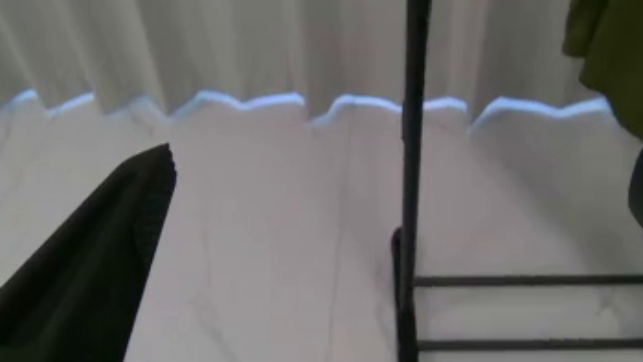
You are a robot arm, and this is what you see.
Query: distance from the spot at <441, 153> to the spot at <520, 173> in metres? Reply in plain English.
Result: As the crow flies, the spot at <441, 153> to the spot at <520, 173> is 0.20 metres.
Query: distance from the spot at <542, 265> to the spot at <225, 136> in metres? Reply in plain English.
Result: As the crow flies, the spot at <542, 265> to the spot at <225, 136> is 0.83 metres.
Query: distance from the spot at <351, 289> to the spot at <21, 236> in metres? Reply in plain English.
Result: As the crow flies, the spot at <351, 289> to the spot at <21, 236> is 0.74 metres.
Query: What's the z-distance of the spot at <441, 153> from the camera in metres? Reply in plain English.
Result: The spot at <441, 153> appears at a camera distance of 1.47 metres.
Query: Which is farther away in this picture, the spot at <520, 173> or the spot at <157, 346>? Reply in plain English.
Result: In terms of distance to the camera, between the spot at <520, 173> and the spot at <157, 346> the larger belongs to the spot at <520, 173>.
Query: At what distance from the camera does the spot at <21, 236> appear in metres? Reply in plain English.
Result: In this image, the depth of the spot at <21, 236> is roughly 1.34 metres.
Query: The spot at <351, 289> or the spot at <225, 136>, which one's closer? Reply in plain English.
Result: Of the two, the spot at <225, 136> and the spot at <351, 289>, the one nearest the camera is the spot at <351, 289>.
